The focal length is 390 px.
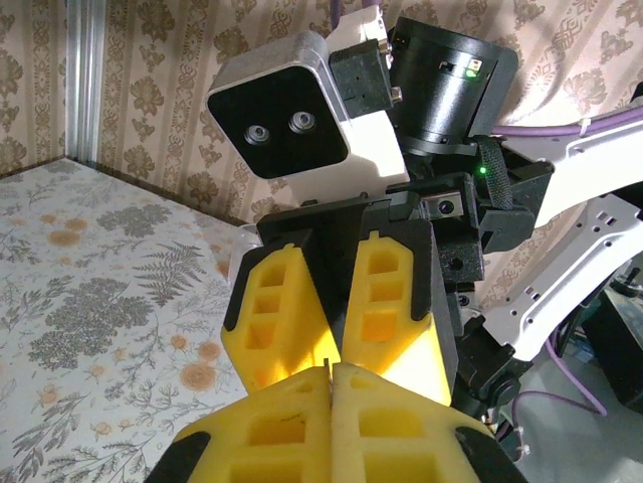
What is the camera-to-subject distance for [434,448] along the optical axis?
5.7 cm

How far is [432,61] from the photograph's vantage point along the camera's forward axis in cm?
19.3

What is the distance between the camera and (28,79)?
2.084 feet

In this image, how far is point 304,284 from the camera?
0.141 metres

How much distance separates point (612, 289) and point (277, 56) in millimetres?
958

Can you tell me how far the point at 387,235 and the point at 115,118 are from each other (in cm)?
80.6

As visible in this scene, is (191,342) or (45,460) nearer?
(45,460)

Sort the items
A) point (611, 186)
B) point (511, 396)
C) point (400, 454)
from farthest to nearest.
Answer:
1. point (511, 396)
2. point (611, 186)
3. point (400, 454)

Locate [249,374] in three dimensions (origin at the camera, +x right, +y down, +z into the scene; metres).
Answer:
(-0.022, 0.039, 0.114)

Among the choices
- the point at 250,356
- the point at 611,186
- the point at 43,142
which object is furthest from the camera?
the point at 43,142

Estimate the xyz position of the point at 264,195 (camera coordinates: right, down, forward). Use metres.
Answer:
(-0.120, -0.092, 0.779)

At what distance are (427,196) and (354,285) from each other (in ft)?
0.202

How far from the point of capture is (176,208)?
0.738 meters

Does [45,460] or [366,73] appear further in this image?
[45,460]

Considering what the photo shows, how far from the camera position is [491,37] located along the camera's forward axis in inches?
23.70

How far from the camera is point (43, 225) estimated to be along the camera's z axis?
0.575 meters

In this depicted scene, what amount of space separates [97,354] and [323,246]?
0.387m

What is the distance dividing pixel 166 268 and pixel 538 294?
500 mm

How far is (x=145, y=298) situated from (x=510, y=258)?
0.655 metres

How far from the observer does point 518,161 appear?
11.47 inches

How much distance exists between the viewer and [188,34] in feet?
2.208

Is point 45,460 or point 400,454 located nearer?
point 400,454

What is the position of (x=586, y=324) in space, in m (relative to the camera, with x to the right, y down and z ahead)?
(0.544, 0.171, 0.807)
